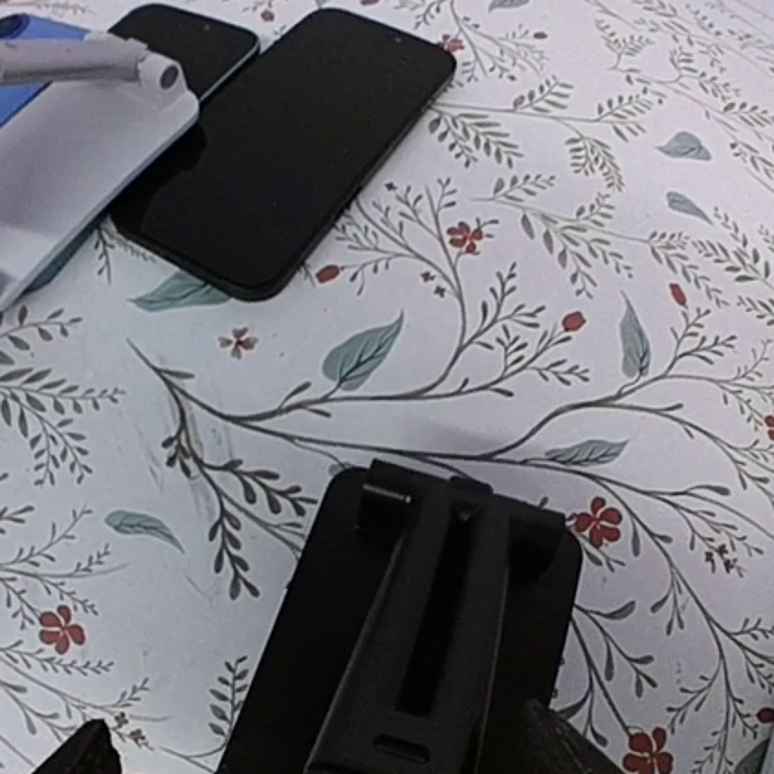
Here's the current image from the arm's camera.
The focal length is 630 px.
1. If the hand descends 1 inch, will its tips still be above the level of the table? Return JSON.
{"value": true}
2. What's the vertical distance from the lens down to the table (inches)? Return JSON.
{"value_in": 6.9}
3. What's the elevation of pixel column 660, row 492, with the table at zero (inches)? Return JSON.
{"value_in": 0.0}
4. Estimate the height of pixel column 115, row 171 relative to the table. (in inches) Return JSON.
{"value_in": 0.7}
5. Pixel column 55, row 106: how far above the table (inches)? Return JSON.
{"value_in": 0.7}
